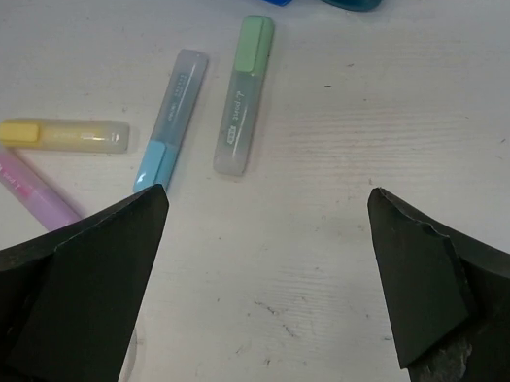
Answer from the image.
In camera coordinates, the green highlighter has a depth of 10.7 in.
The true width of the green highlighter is 0.9 in.
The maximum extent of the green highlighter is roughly 4.6 in.
